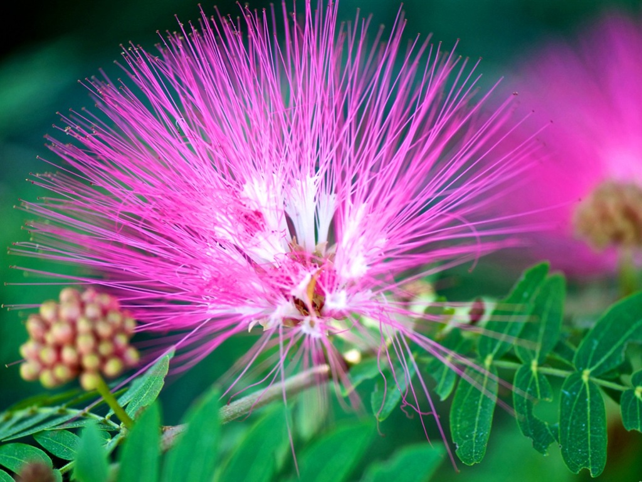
So how long's the green leaflet at (583, 425), in centimeters?
I'd put the green leaflet at (583, 425) at 1.3 cm.

Would you mind estimating how wide the green stem at (257, 400) is, in centimeters?
It measures about 0.2 cm.

I'm curious how wide the green leaflet at (583, 425) is. (Unit: centimeters)
The green leaflet at (583, 425): about 0.6 cm.

Say the depth of the green stem at (257, 400). (Unit: centimeters)
That's 11.7 cm.

Give the depth of the green leaflet at (583, 425) relative to the camera. (Unit: centimeters)
11.3 cm, roughly.

